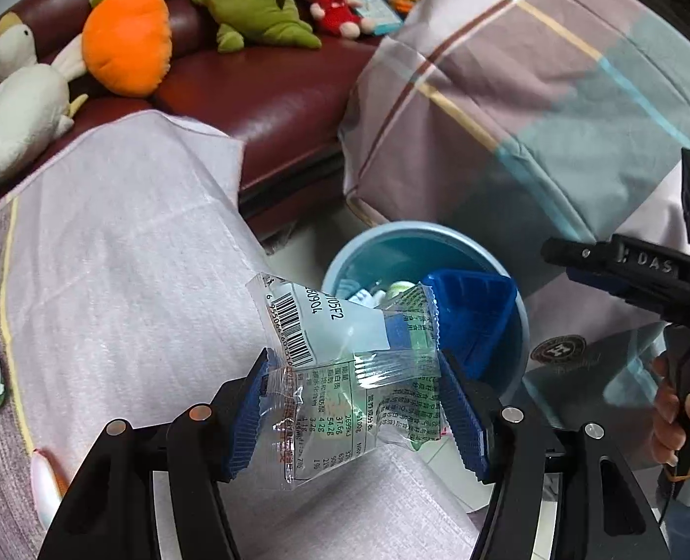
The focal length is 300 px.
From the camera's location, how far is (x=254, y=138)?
44.6 centimetres

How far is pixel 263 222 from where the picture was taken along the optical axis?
2.048ft

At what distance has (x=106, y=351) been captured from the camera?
0.542ft

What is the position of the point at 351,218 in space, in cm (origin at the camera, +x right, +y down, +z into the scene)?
(1.9, -18.6, 90.0)

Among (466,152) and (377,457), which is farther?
(466,152)

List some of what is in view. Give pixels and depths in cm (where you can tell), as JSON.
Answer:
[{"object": "clear wrapper", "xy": [343, 374]}, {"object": "bin", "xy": [358, 250], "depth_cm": 32.0}]

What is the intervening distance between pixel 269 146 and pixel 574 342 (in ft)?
1.800

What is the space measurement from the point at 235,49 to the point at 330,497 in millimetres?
844

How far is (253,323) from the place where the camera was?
19.7 cm

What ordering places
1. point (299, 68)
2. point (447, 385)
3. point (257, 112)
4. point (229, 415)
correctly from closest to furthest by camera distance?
point (229, 415) < point (447, 385) < point (257, 112) < point (299, 68)

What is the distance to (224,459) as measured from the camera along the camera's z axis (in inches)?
2.41

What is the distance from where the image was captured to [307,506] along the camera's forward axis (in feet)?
0.469

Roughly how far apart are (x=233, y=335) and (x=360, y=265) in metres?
0.201

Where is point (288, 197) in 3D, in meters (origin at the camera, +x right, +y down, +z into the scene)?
(-0.121, -0.175, 0.621)

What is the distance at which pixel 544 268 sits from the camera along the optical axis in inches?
11.85

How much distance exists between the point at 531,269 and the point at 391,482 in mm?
290

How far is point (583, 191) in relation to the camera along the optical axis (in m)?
0.234

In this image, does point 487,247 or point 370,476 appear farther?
point 487,247
